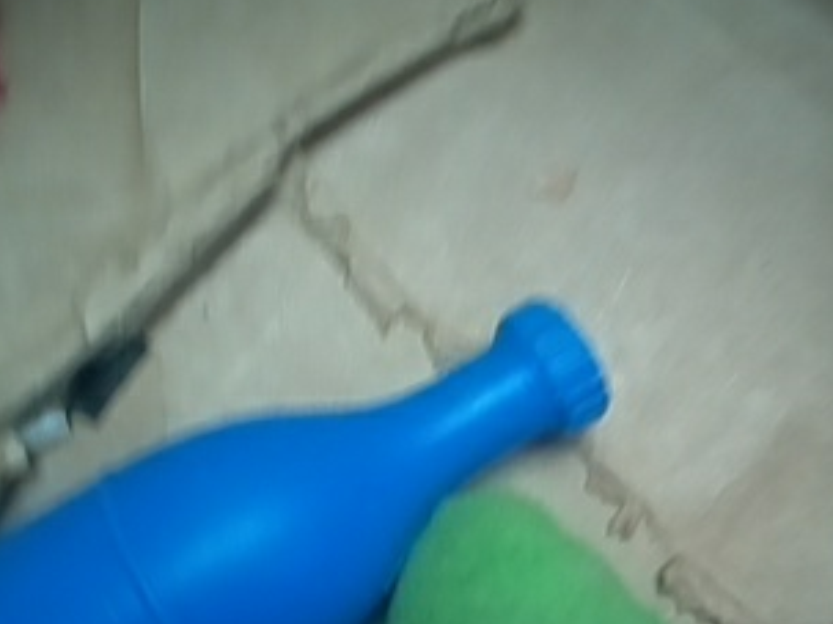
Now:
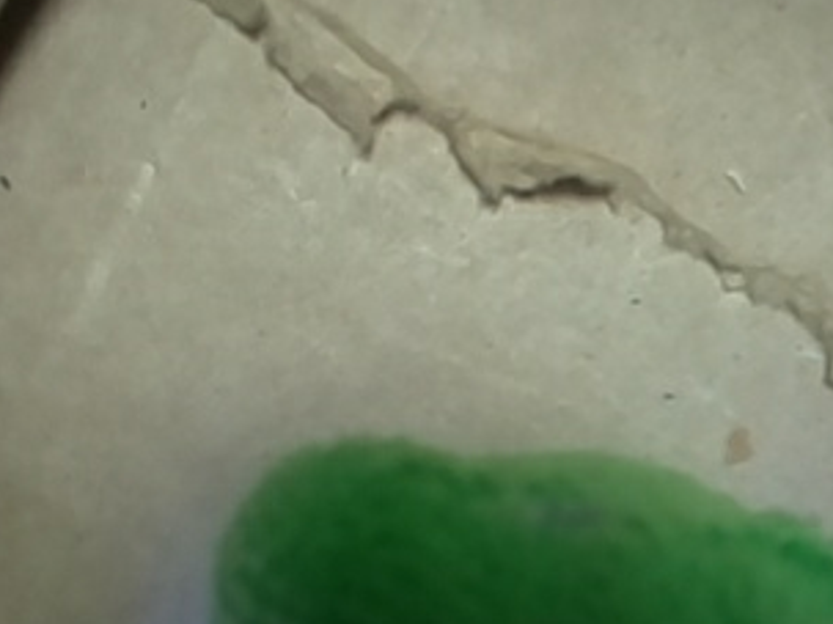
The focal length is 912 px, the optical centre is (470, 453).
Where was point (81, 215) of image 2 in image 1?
[239, 335]
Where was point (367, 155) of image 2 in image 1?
[383, 334]
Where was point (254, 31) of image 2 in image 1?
[342, 260]
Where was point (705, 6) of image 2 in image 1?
[561, 294]
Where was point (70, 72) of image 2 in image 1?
[248, 265]
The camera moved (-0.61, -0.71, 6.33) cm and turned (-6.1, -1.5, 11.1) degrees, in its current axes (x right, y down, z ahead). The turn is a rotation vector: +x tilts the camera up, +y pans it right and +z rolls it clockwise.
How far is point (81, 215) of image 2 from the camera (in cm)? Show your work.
Match in image 1: (239, 335)
Lens distortion: small
Without the rotation = (239, 335) rotated by (6.1, 1.5, -11.1) degrees = (232, 282)
Disparity in x = 232 − 81 = 151 px
Pixels from centre = 232 − 470 = -238 px
Depth = (focal length × move right − pixels from centre × move ahead) / disparity = (912 × (-0.61) − (-238) × 6.33) / 151 = (-556.32 − (-1506.54)) / 151 = 950.22 / 151 = 6.3 cm
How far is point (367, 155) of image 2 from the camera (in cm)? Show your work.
Match in image 1: (383, 334)
Lens distortion: small
Without the rotation = (383, 334) rotated by (6.1, 1.5, -11.1) degrees = (374, 252)
Disparity in y = 252 − 155 = 97 px
Pixels from centre = 252 − 453 = -201 px
Depth = (focal length × move down − pixels from centre × move ahead) / disparity = (912 × (-0.71) − (-201) × 6.33) / 97 = (-647.52 − (-1272.33)) / 97 = 624.81 / 97 = 6.4 cm
